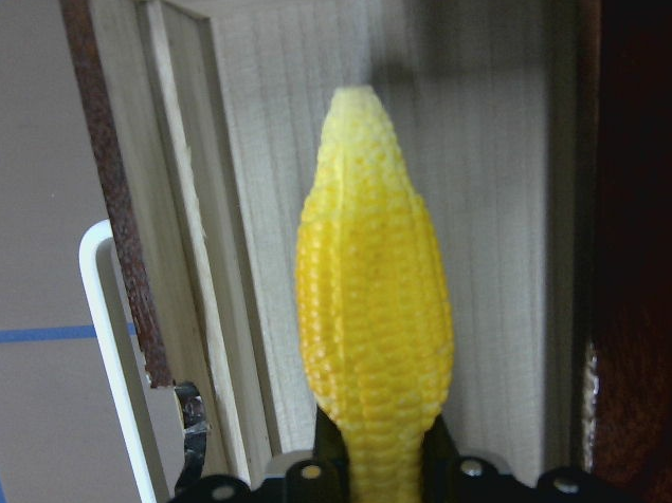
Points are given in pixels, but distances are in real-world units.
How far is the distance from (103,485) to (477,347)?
1.147 feet

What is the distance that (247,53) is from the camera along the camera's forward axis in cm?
19.3

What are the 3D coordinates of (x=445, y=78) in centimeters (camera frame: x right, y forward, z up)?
(4.2, 19.0, 6.7)

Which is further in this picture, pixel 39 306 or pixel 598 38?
pixel 39 306

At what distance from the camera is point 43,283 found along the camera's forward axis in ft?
1.183

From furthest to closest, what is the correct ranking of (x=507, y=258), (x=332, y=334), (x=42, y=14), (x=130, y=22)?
(x=42, y=14), (x=507, y=258), (x=130, y=22), (x=332, y=334)

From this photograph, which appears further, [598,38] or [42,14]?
[42,14]

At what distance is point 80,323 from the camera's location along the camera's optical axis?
36.8 cm

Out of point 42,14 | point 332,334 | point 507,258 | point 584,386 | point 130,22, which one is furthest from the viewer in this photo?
point 42,14

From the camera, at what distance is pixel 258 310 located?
21.6cm

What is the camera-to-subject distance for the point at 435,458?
0.391 feet

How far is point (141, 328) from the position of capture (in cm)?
15.9

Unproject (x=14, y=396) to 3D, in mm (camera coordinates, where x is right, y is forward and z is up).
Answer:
(-253, 385, -115)

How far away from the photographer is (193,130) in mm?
180

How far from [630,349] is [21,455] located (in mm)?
446

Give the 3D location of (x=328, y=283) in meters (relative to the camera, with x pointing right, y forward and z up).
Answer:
(-0.002, 0.131, -0.009)

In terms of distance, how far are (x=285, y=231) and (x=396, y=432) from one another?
0.105 metres

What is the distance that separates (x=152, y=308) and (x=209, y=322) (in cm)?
3.3

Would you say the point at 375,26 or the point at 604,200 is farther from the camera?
the point at 375,26

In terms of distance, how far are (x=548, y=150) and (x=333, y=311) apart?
115mm

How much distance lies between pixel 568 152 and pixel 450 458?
0.391 feet

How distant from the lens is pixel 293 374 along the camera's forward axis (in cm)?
22.6

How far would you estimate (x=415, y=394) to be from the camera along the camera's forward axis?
127 mm
